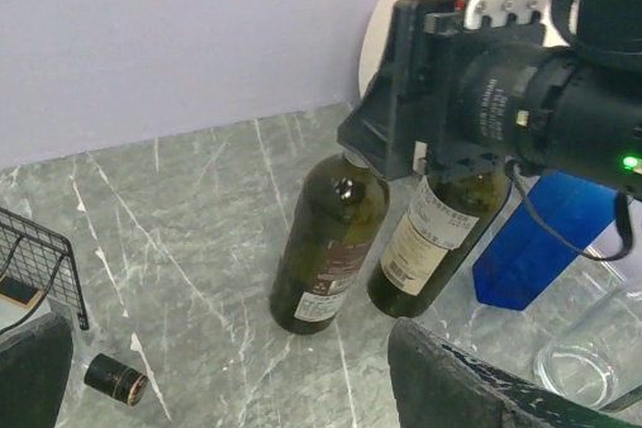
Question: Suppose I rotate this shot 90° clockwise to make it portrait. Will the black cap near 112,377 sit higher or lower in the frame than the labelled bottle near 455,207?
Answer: higher

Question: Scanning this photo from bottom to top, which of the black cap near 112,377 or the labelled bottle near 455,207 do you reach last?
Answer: the labelled bottle

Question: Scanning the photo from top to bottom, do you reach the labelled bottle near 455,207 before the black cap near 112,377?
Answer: yes

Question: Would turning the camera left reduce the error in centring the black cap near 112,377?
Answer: yes

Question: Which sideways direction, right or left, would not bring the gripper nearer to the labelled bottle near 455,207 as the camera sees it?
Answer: left

